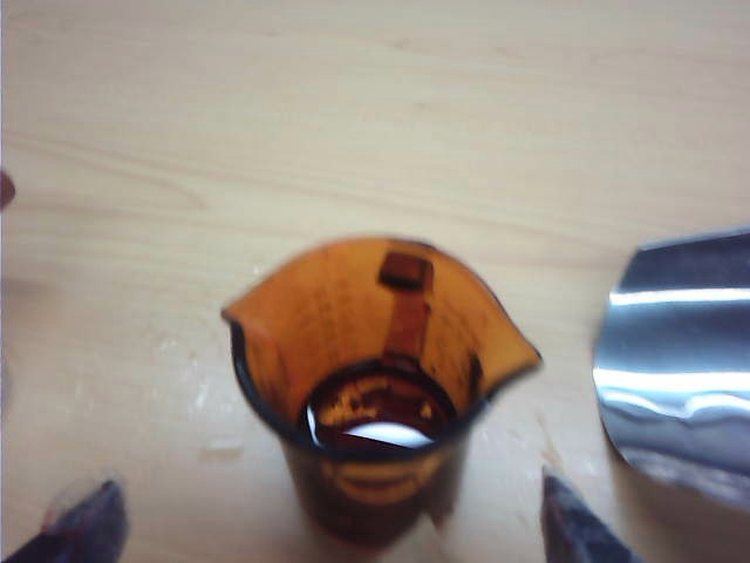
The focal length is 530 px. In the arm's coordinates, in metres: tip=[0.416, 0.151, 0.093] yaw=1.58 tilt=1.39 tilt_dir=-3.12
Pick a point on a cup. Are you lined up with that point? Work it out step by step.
Cup: pixel (373, 348)
Where the gripper would land if it went straight down: (331, 487)
Gap right in the picture ≈ 0.004 m
Gap up in the picture ≈ 0.062 m
Picture right, in the arm's axes = (cos(yaw), sin(yaw)) = (cos(1.58), sin(1.58)) = (-0.009, 1.000)
Picture up, in the arm's axes = (-sin(yaw), cos(yaw)) = (-1.000, -0.009)
Move = gap right · picture right + gap up · picture up = 0.004 · (-0.009, 1.000) + 0.062 · (-1.000, -0.009) = (-0.062, 0.003) m
Target = tip + move = (0.416, 0.151) + (-0.062, 0.003) = (0.354, 0.154) m
Length of the move = √((-0.062)² + 0.003²) = 0.062 m
Lined up (within 0.02 m)? 0.062 ≥ 0.02, so no
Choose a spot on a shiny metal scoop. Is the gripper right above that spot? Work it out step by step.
Shiny metal scoop: pixel (673, 348)
Where the gripper would land if it went straight down: (331, 487)
Gap right in the picture ≈ 0.100 m
Gap up in the picture ≈ 0.070 m
Picture right, in the arm's axes = (cos(yaw), sin(yaw)) = (cos(1.58), sin(1.58)) = (-0.009, 1.000)
Picture up, in the arm's axes = (-sin(yaw), cos(yaw)) = (-1.000, -0.009)
Move = gap right · picture right + gap up · picture up = 0.100 · (-0.009, 1.000) + 0.070 · (-1.000, -0.009) = (-0.071, 0.099) m
Target = tip + move = (0.416, 0.151) + (-0.071, 0.099) = (0.345, 0.250) m
Length of the move = √((-0.071)² + 0.099²) = 0.122 m
Lined up (within 0.02 m)? 0.122 ≥ 0.02, so no
